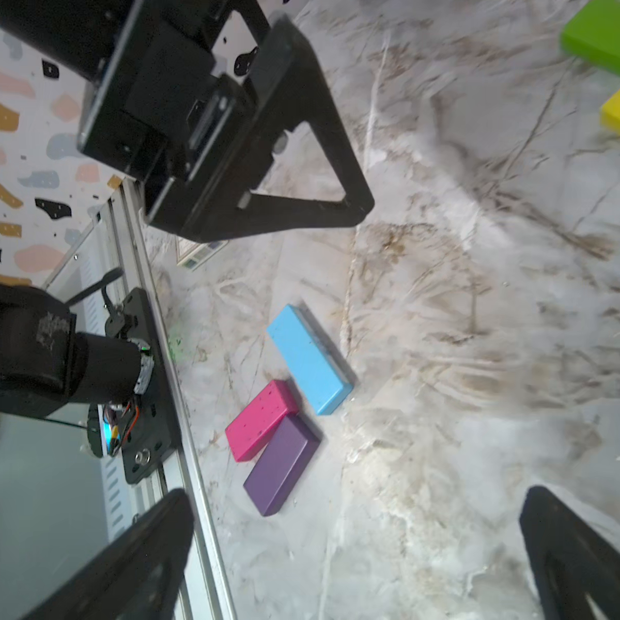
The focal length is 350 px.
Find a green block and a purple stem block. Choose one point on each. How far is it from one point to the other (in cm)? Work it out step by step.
Green block: pixel (616, 35), depth ≈ 21.3 cm
Purple stem block: pixel (292, 446), depth ≈ 24.7 cm
Gap in the image plane ≈ 32.2 cm
Depth gap = 24.7 − 21.3 = 3.4 cm
Total distance = √(gap in the image plane² + depth gap²) = √(32.2² + 3.4²) = 32.4 cm
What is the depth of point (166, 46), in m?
0.094
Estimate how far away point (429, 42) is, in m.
0.305
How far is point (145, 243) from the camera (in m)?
0.450
